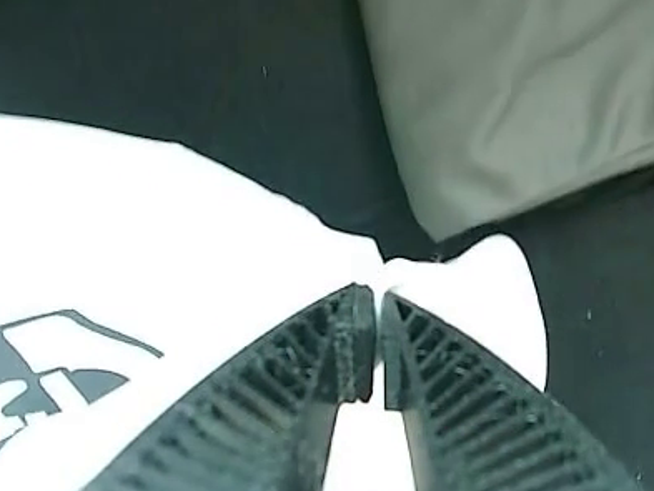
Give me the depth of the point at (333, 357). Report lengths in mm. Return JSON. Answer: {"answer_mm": 122}
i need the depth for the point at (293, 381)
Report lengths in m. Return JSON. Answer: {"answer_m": 0.111}
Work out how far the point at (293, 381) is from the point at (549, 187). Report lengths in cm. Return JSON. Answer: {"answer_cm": 14.8}
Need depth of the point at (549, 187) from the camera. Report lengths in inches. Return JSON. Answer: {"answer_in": 9.2}
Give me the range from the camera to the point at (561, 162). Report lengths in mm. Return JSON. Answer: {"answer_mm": 232}
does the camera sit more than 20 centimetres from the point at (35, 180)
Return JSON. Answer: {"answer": true}
